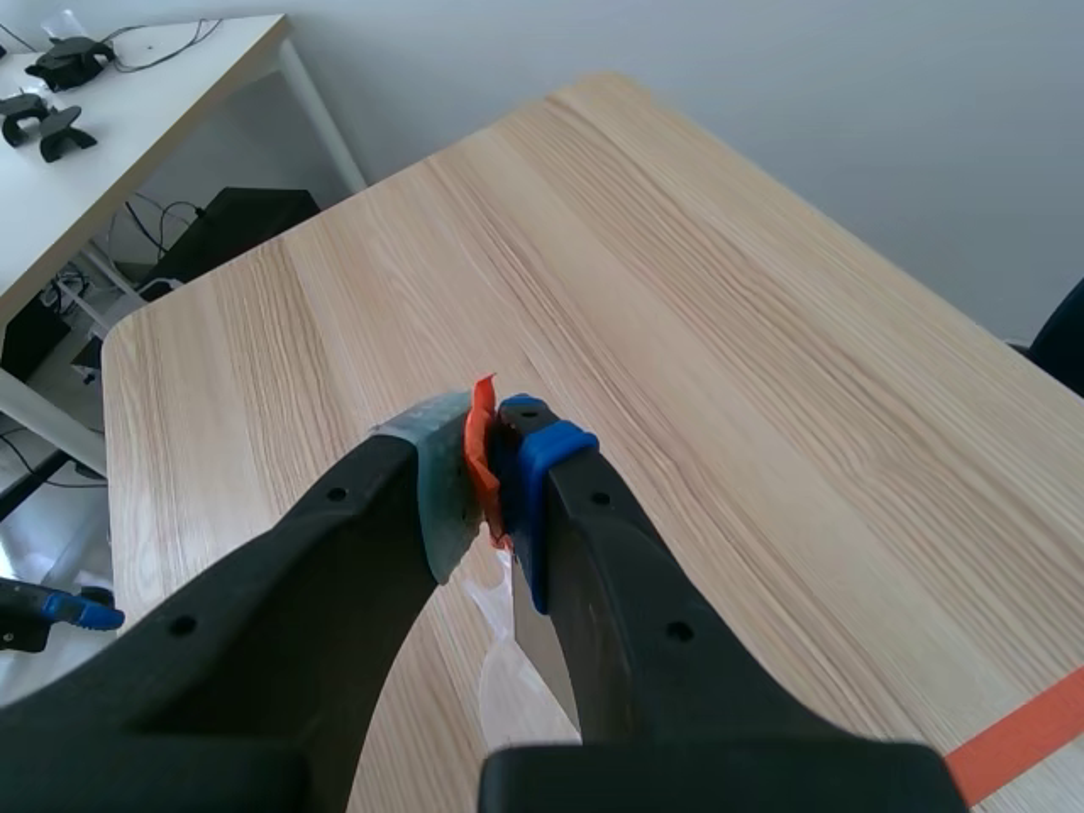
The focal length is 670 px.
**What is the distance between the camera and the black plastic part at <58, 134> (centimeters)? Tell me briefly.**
Estimated at 88.2 centimeters.

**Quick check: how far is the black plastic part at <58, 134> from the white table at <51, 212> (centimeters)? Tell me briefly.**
Best guess: 15.1 centimeters.

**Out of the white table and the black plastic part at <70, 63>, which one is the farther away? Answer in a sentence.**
The black plastic part is farther.

